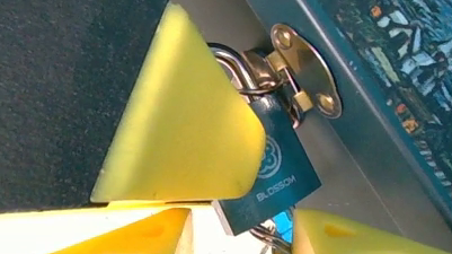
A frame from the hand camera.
Q: Distance of the brass hasp seen at (303, 68) from the gripper fingertips (cm)? Return JSON.
A: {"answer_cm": 3.7}
Q: How would the gripper need to translate, in its own coordinates, for its tips to touch the blue padlock seen at (277, 168) (cm)? Return JSON. Positive means right and down and forward.
A: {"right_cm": 0.8, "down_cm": -0.9, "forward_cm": 0.9}
